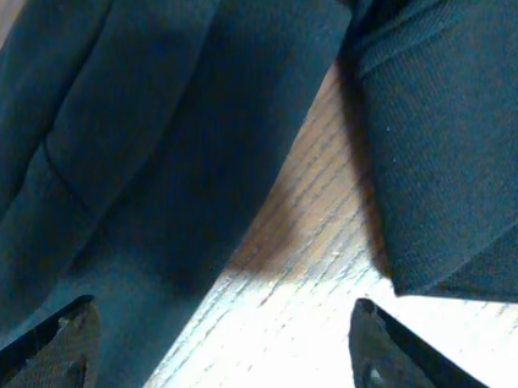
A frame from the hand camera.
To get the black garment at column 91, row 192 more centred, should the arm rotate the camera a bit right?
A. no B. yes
A.
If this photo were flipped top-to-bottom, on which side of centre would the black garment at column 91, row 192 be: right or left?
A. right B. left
B.
